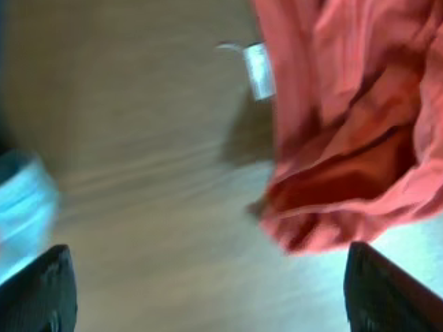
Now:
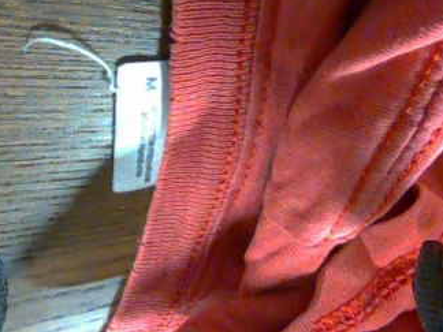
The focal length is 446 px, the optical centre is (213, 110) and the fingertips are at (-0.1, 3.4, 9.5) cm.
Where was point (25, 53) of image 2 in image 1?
[215, 52]
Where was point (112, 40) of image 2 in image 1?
[243, 40]
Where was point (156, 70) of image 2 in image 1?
[261, 46]
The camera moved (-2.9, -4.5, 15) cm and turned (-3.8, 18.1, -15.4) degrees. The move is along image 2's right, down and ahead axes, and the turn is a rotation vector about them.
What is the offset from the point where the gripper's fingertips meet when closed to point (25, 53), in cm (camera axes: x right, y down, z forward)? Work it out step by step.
Same point in image 1: (215, 52)
Lens distortion: small
With the camera's turn undone = (215, 52) rotated by (3.8, -18.1, 15.4) degrees = (91, 2)
Parallax in x = 91 − 25 = 66 px
Pixels from centre = 91 − 213 = -122 px
Depth = (focal length × move right − pixels from centre × move ahead) / parallax = (446 × (-2.9) − (-122) × 15) / 66 = (-1293.4 − (-1830)) / 66 = 536.6 / 66 = 8.1 cm
Right of the camera = (x − centre x) × depth / focal length = (25 − 213) × 8.1 / 446 = -3.4 cm
Down from the camera = (y − centre y) × depth / focal length = (53 − 110) × 8.1 / 446 = -1.0 cm
From the fingertips = (right, down, depth) − fingertips = (-3.4, -1.0, 8.1) − (-0.1, 3.4, 9.5) = (-3.3, -4.4, -1.4) cm
Between the fingers? no
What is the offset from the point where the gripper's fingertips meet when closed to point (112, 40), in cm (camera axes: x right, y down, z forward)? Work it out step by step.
Same point in image 1: (243, 40)
Lens distortion: small
With the camera's turn undone = (243, 40) rotated by (3.8, -18.1, 15.4) degrees = (124, -1)
Parallax in y = -1 − 40 = -41 px
Pixels from centre = -1 − 110 = -111 px
Depth = (focal length × move down − pixels from centre × move ahead) / parallax = (446 × (-4.5) − (-111) × 15) / (-41) = (-2007 − (-1665)) / (-41) = -342 / (-41) = 8.3 cm
Right of the camera = (x − centre x) × depth / focal length = (112 − 213) × 8.3 / 446 = -1.9 cm
Down from the camera = (y − centre y) × depth / focal length = (40 − 110) × 8.3 / 446 = -1.3 cm
From the fingertips = (right, down, depth) − fingertips = (-1.9, -1.3, 8.3) − (-0.1, 3.4, 9.5) = (-1.8, -4.7, -1.2) cm
Between the fingers? no
